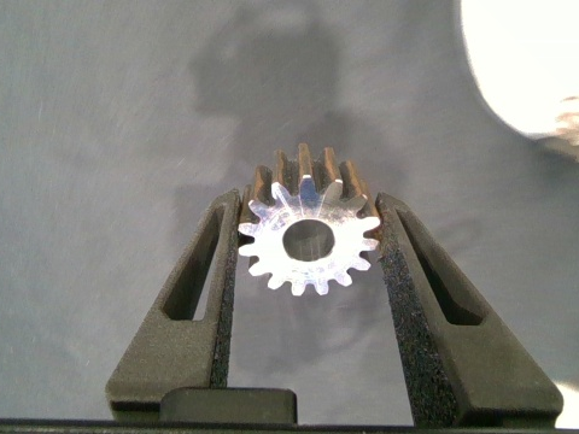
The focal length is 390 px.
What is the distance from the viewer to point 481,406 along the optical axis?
6.4cm

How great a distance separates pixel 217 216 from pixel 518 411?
3.07 inches

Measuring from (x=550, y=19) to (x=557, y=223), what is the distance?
0.10 m

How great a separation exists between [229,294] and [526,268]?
0.19 metres

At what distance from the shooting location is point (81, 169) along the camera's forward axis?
0.575ft

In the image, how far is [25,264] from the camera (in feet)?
0.62

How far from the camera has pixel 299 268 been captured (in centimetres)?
11.8

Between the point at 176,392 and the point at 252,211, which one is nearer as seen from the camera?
the point at 176,392

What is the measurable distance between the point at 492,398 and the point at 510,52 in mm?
156

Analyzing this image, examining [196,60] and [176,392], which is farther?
[196,60]

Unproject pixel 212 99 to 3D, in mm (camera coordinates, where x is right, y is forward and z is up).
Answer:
(-34, 169, 51)

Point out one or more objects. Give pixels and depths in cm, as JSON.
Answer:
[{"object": "smaller gear", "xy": [309, 239], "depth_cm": 11.7}]

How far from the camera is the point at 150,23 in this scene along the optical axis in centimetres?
15.6

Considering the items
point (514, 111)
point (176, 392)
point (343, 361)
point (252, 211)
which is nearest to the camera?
point (176, 392)

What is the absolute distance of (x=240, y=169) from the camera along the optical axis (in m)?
0.18

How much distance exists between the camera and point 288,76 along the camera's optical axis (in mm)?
169

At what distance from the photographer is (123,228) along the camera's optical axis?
18.8 centimetres

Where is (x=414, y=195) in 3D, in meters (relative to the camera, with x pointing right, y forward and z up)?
(0.061, 0.194, 0.010)
